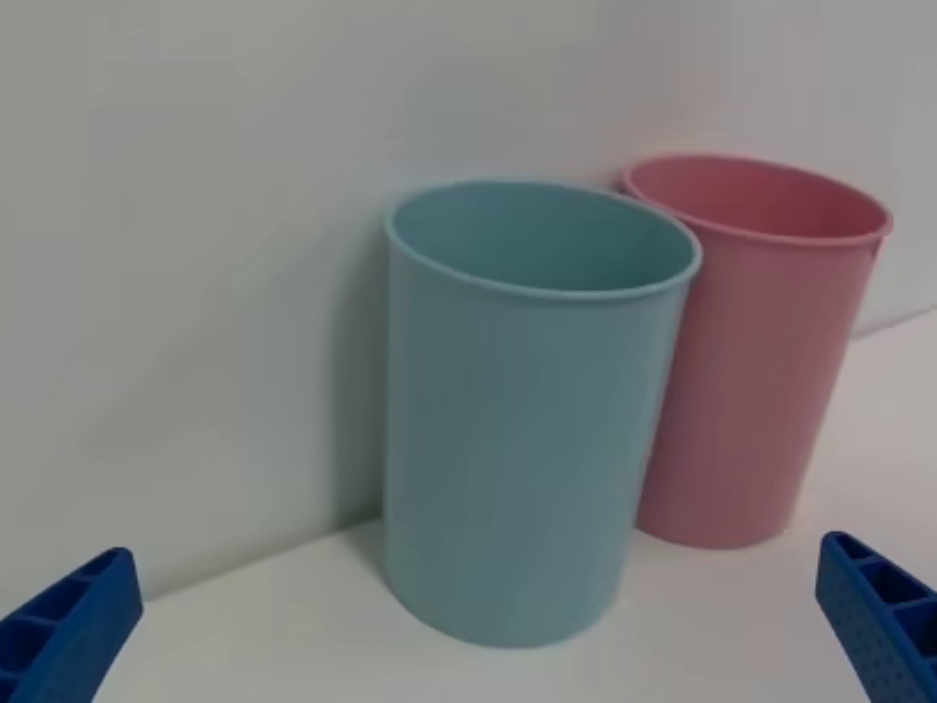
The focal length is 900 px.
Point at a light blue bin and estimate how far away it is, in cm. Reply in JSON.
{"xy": [525, 367], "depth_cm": 42.5}
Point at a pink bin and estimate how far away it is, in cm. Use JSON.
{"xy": [782, 280], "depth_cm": 50.5}
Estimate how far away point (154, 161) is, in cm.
42.1
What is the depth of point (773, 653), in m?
0.53
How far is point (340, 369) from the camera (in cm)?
53.0
